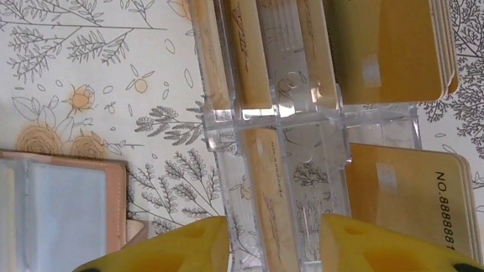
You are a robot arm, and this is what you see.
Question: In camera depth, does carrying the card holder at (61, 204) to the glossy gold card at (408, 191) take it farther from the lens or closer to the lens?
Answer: Closer.

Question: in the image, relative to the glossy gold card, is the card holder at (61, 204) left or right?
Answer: Left.

